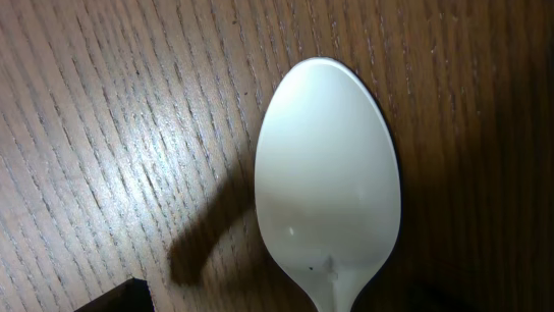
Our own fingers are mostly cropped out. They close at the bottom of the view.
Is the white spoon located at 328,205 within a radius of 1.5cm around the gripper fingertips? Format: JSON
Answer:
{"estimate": false}
